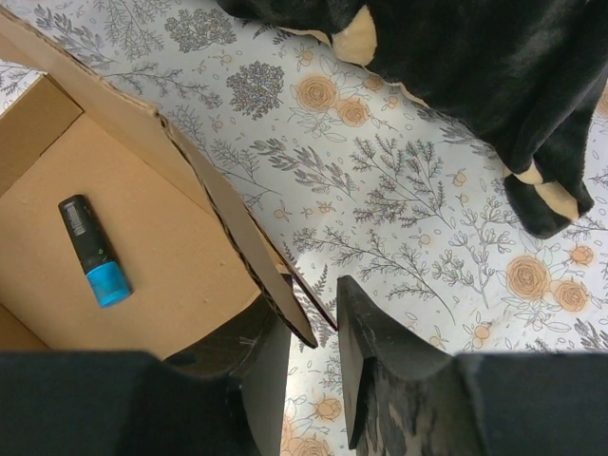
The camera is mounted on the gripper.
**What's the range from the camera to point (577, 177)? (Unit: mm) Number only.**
326

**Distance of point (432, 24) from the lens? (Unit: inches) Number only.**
10.4

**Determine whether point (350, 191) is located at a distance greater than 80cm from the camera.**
no

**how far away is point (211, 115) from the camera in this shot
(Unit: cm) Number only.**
40.3

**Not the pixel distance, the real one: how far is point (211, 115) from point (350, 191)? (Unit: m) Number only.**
0.154

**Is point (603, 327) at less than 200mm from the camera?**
no

